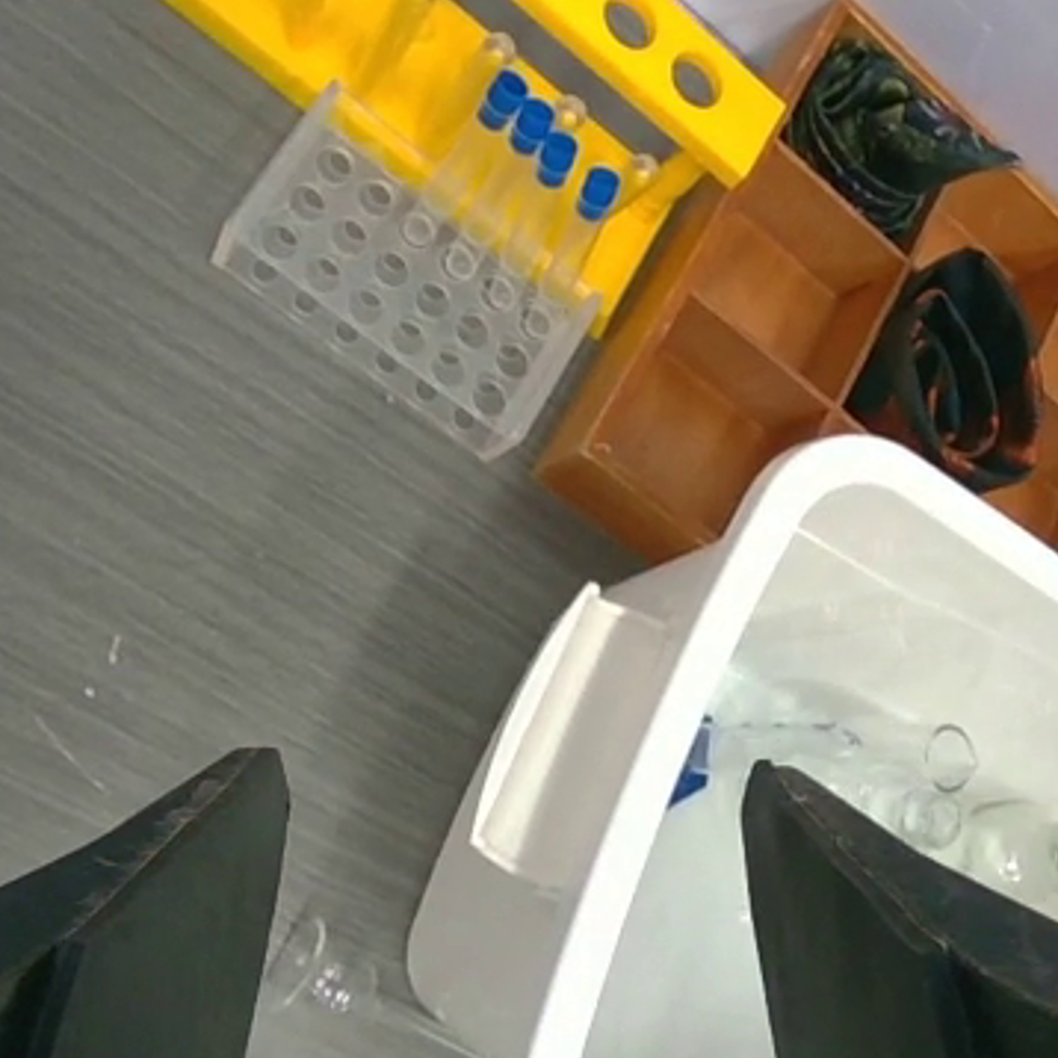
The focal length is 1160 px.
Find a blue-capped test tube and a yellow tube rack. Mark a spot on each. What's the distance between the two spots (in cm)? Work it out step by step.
Blue-capped test tube: at (477, 155), depth ≈ 42.5 cm
Yellow tube rack: at (305, 7), depth ≈ 42.8 cm
Difference in the image plane ≈ 8.6 cm
Depth difference = 42.8 - 42.5 = 0.3 cm
Distance = √(difference in the image plane² + depth difference²) = √(8.6² + 0.3²) = 8.6 cm
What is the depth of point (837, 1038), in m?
0.11
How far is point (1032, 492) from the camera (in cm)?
59.1
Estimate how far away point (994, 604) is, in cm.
37.3
